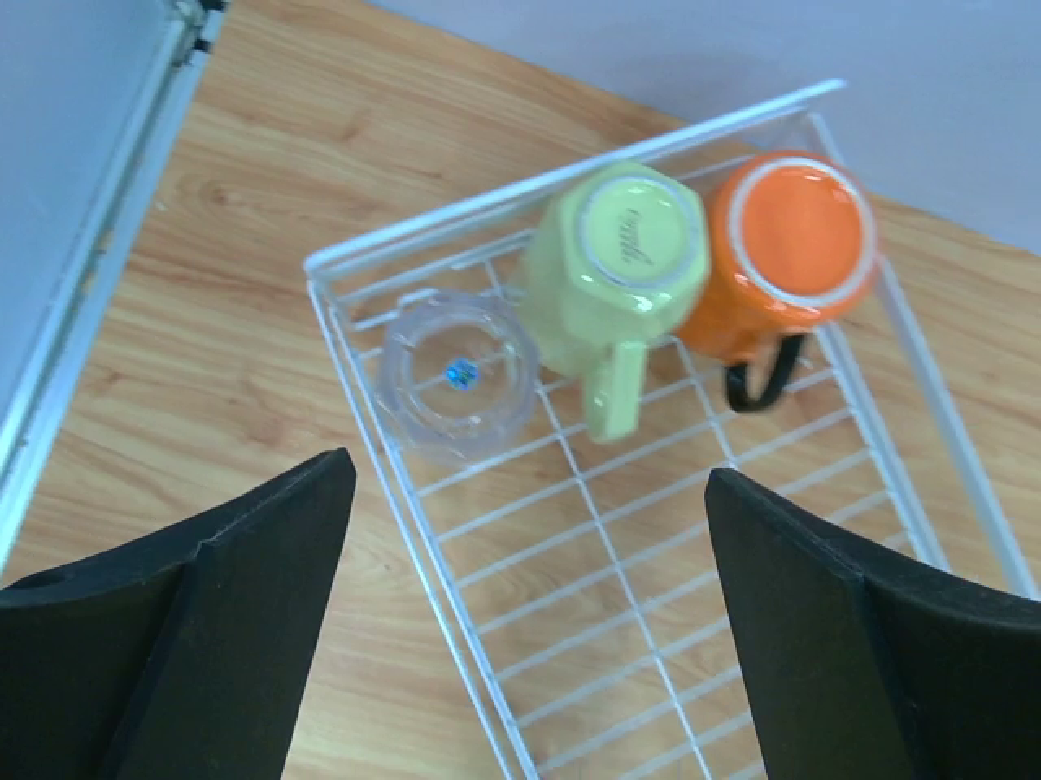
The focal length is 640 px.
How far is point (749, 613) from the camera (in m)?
0.119
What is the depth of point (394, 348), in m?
0.253
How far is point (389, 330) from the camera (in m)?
0.256
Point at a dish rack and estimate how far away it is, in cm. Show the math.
Location: (561, 553)
Opposite edges: (410, 553), (874, 402)
Size in pixels = √((874 - 410)² + (553 - 402)²) = 488 px
True size ≈ 28.6 cm
Distance = focal length · true size / size in pixels = 640 · 28.6 / 488 = 37.5 cm
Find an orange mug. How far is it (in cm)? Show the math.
Location: (792, 231)
Opposite edges: (701, 351), (847, 174)
Size in pixels = √((847 - 701)² + (351 - 174)²) = 229 px
True size ≈ 11.1 cm
Distance = focal length · true size / size in pixels = 640 · 11.1 / 229 = 31.0 cm
